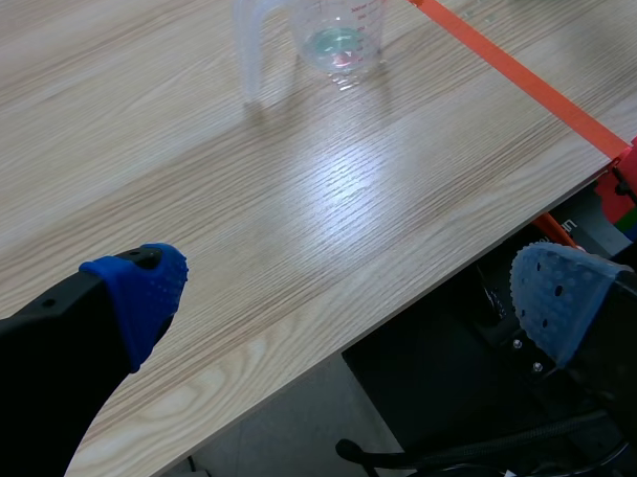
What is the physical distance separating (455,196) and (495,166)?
0.040m

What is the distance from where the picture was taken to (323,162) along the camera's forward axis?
319mm

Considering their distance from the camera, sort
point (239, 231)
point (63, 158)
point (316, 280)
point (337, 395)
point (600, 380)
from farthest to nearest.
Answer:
point (337, 395) → point (63, 158) → point (239, 231) → point (316, 280) → point (600, 380)

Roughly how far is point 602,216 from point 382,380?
27.5 centimetres

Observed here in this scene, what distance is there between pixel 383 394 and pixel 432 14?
0.395m

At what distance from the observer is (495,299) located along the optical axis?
465 millimetres

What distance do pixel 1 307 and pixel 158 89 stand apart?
0.217 m

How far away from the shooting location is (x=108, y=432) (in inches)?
9.65

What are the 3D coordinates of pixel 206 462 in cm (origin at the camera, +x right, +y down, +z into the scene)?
(-23.3, 47.1, 84.6)

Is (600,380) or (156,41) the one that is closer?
(600,380)

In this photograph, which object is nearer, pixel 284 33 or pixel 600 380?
pixel 600 380

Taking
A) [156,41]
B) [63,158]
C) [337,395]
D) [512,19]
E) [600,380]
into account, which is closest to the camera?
[600,380]

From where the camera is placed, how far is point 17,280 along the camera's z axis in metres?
0.296

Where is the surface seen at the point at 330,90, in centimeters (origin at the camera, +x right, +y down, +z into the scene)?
(1.0, -12.6, 35.2)

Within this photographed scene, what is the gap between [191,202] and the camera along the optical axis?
314mm

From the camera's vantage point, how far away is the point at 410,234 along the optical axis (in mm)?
287

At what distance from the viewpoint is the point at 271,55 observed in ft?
1.237

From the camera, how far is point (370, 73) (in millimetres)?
357

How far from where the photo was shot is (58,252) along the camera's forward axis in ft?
0.998

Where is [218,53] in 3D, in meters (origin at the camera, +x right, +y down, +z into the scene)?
(-0.093, -0.173, 0.385)

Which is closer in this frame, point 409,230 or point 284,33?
point 409,230

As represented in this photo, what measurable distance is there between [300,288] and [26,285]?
200 millimetres

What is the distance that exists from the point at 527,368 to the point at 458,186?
257 mm
